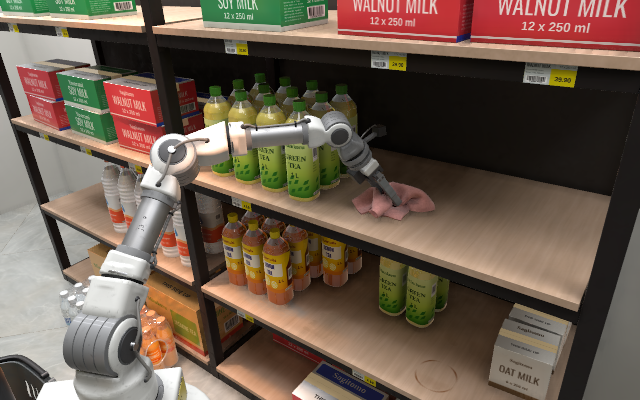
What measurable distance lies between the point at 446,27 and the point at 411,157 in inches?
27.06

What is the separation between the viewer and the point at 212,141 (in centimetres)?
94.3

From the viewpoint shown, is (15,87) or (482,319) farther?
(15,87)

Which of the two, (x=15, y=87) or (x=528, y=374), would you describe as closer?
(x=528, y=374)

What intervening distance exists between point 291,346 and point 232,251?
52.5 cm

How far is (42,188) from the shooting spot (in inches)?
87.61

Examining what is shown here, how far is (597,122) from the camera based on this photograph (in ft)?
3.74

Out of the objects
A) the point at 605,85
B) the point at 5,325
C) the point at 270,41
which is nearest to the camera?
the point at 605,85

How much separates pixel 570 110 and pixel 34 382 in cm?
166.7

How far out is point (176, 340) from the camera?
1.92m

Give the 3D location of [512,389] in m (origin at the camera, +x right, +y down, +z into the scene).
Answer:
(0.473, 0.465, 1.159)

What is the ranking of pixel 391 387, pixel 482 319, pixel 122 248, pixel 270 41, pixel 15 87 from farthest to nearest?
pixel 15 87
pixel 482 319
pixel 391 387
pixel 270 41
pixel 122 248

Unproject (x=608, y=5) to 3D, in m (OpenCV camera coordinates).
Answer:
(0.410, -0.277, 0.671)

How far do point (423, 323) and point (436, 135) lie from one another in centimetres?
55.5

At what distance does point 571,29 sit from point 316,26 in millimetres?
565

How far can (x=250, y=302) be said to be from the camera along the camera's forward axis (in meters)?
1.52

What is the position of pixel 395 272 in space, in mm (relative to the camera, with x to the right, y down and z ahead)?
(218, 209, 1362)

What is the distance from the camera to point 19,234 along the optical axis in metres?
2.91

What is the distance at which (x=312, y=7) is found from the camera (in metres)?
1.08

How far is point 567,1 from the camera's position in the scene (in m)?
0.70

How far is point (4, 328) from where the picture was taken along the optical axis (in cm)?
213.5

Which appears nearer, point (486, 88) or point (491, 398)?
point (491, 398)

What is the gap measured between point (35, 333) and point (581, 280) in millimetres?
2178
